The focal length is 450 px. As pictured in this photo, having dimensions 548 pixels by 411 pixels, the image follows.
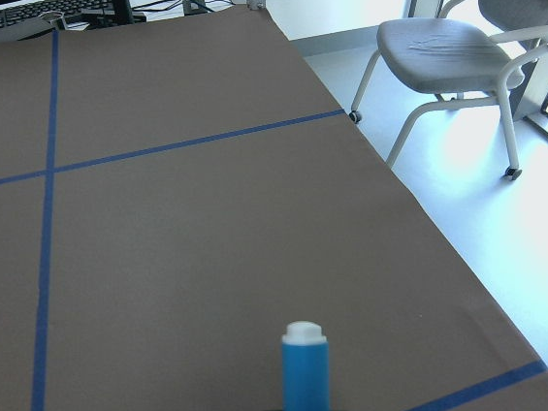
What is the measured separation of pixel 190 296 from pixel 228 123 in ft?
0.92

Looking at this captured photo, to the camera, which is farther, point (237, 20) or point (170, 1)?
point (170, 1)

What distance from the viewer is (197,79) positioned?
70.7cm

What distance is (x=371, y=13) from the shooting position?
8.032 ft

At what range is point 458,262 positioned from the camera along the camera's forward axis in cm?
45.9

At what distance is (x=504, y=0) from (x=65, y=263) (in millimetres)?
1751

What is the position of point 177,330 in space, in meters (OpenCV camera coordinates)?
(-0.088, 0.113, 0.408)

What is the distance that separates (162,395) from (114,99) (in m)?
0.46

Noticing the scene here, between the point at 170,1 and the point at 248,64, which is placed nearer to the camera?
the point at 248,64

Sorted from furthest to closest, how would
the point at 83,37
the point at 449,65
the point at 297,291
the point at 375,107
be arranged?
1. the point at 375,107
2. the point at 449,65
3. the point at 83,37
4. the point at 297,291

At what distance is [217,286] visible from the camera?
1.443 feet

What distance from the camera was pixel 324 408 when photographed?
0.505 ft

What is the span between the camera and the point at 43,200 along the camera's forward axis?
0.52 meters

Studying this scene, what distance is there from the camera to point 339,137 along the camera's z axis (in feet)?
1.98

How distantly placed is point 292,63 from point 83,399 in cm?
57.4

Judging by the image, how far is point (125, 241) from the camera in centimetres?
47.9

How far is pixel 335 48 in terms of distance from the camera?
2.54 meters

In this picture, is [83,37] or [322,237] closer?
[322,237]

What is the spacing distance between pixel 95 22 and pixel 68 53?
0.26 metres

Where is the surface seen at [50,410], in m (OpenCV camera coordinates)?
(-0.179, 0.164, 0.359)

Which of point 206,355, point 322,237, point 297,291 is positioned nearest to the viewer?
point 206,355

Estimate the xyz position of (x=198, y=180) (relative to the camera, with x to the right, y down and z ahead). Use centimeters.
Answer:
(-9.3, -3.0, 54.5)

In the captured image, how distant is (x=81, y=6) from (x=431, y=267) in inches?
40.59
